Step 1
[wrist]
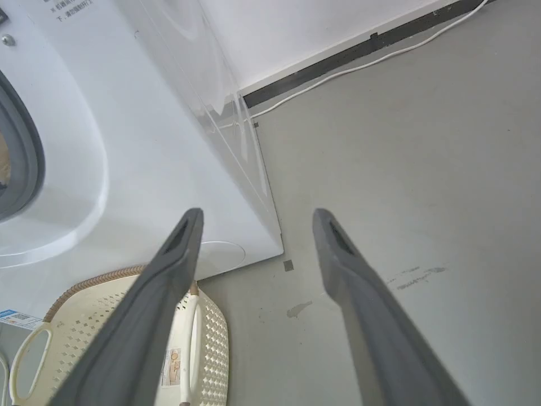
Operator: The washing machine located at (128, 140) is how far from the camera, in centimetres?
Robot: 26.2
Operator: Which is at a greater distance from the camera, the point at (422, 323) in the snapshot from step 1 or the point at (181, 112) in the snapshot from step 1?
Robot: point at (422, 323) in the snapshot from step 1
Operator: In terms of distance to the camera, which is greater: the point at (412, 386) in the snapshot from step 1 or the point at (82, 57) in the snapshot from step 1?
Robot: point at (82, 57) in the snapshot from step 1
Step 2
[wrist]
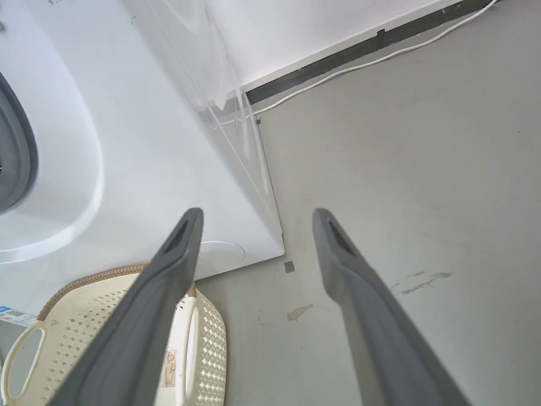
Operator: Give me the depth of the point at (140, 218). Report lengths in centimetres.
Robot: 34.1
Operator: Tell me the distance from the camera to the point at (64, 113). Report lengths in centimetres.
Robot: 24.1
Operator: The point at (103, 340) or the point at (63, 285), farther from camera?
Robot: point at (63, 285)
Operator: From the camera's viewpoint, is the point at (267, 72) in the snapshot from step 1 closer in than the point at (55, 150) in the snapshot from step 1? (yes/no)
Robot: no
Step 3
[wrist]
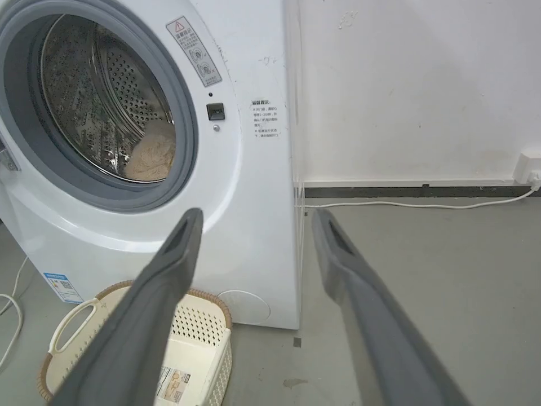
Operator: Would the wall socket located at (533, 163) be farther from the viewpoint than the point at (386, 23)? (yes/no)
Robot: yes
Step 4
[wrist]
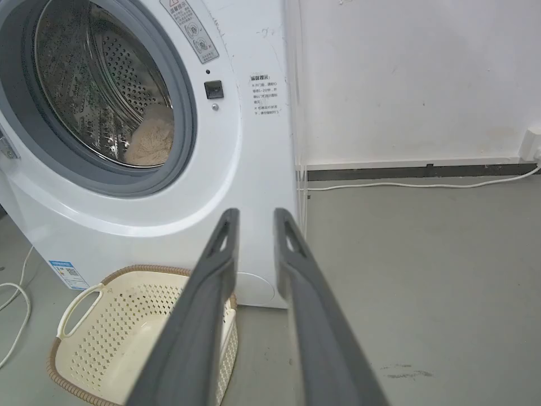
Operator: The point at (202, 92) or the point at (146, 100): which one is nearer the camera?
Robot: point at (202, 92)
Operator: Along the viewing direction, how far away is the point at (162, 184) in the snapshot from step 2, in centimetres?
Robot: 30.3
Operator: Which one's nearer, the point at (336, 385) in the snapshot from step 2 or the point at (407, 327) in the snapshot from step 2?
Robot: point at (407, 327) in the snapshot from step 2
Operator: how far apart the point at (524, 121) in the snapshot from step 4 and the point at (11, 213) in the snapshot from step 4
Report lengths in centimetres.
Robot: 133.1
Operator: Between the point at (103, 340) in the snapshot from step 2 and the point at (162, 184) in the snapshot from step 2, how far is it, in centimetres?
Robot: 26.4
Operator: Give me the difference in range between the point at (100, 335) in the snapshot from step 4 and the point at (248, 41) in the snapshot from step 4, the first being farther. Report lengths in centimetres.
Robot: 23.1
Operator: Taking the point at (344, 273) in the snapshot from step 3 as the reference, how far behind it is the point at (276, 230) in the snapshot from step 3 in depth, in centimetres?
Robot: 34.9
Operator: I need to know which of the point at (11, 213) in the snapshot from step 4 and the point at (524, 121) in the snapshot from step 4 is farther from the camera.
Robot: point at (524, 121) in the snapshot from step 4
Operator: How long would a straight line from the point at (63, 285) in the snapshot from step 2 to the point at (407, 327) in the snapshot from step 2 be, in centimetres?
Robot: 55.2
